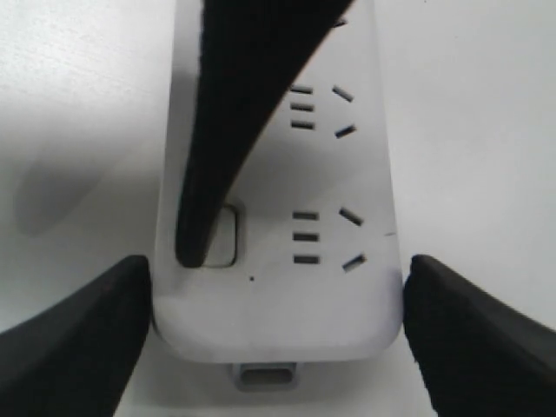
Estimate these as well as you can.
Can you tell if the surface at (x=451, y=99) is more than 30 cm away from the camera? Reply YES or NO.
NO.
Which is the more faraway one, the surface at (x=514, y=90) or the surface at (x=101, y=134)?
surface at (x=514, y=90)
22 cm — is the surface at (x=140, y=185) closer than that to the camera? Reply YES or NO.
YES.
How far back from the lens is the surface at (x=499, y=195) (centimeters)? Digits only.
18.3
